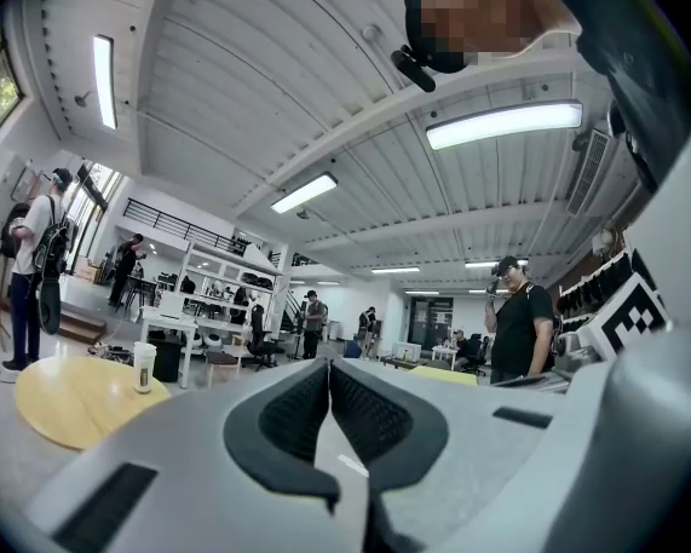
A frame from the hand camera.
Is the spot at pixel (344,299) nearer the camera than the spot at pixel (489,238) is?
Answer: No
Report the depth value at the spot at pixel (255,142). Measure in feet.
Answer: About 5.4 feet
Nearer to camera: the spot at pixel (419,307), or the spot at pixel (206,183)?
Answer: The spot at pixel (206,183)
